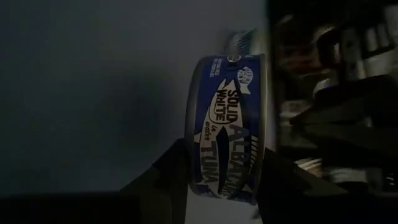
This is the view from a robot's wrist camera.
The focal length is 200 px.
(1) i need the depth for the blue tuna label at <227, 125>
Measure in meters. Reply in plain English.
Solution: Looking through the camera, the blue tuna label at <227, 125> is about 0.082 m away.
(2) 0.015 m of clearance, enough for the blue tuna label at <227, 125>? True or false?
Solution: False.
(3) What is the length of the blue tuna label at <227, 125> at its widest or tallest, whichever is longer in meters? Reply in plain English.
Solution: Tip to tip, the blue tuna label at <227, 125> measures about 0.065 m.
